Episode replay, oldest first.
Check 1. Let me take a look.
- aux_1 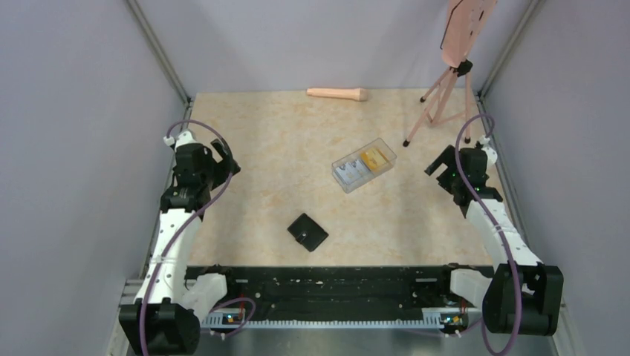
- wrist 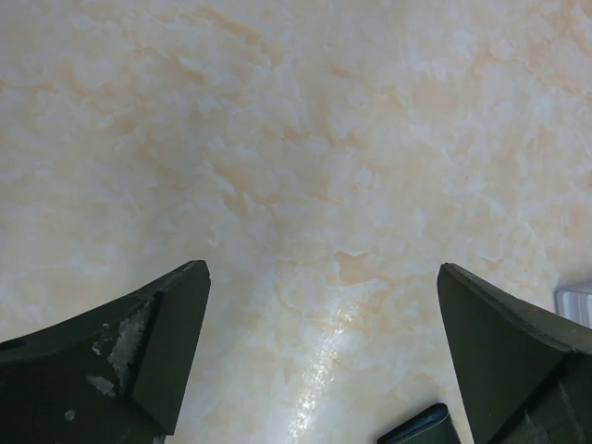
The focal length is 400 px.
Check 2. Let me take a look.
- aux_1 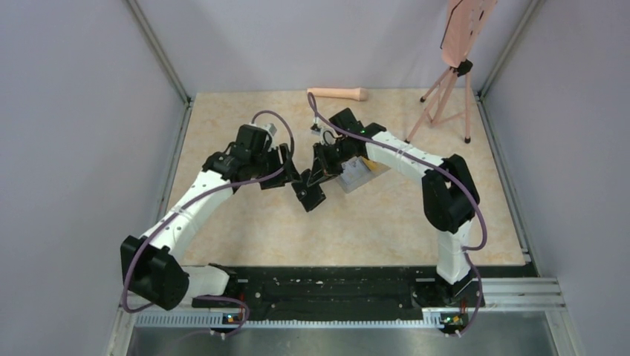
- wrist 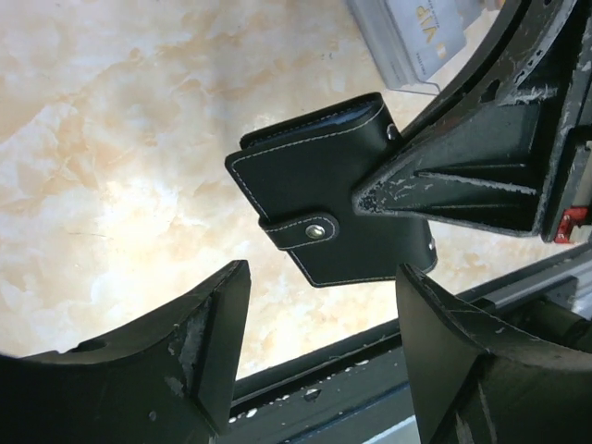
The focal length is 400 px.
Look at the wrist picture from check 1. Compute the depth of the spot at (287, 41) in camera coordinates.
33.2 cm
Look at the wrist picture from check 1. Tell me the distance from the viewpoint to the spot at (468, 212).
37.5 cm
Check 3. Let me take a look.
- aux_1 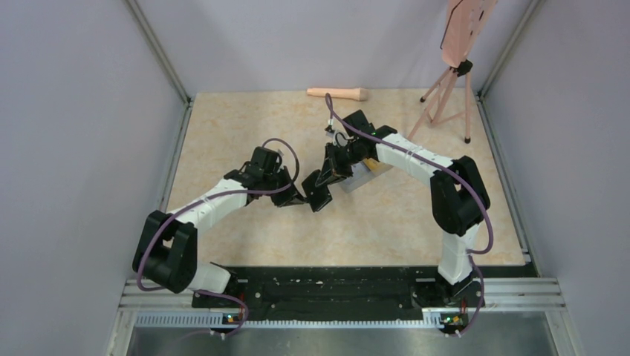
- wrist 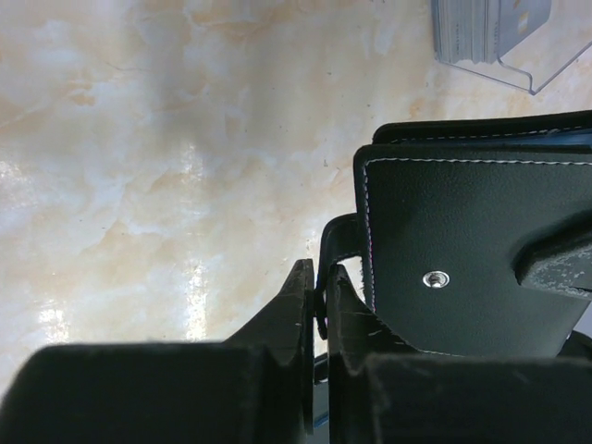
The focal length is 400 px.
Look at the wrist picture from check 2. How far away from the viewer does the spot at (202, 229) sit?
29.8 cm
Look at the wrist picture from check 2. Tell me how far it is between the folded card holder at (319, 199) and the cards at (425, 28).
18.6 cm
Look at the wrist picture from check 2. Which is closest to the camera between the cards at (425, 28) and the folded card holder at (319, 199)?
The folded card holder
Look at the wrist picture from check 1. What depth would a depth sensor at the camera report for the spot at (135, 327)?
9.5 cm
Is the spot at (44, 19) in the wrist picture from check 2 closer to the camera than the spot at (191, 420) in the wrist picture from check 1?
Yes
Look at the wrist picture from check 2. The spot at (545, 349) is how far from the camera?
7.3 cm
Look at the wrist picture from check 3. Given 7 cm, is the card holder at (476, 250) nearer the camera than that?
No
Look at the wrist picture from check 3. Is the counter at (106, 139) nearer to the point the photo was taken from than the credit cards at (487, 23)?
Yes
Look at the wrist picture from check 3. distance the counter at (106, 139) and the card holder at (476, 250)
13.9 cm
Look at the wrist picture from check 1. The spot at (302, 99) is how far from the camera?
33.4 cm
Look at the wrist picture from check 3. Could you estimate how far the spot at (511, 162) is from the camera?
10.0 cm
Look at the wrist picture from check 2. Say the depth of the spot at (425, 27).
29.0 cm
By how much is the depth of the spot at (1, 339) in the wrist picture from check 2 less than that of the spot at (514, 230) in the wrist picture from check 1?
12.4 cm
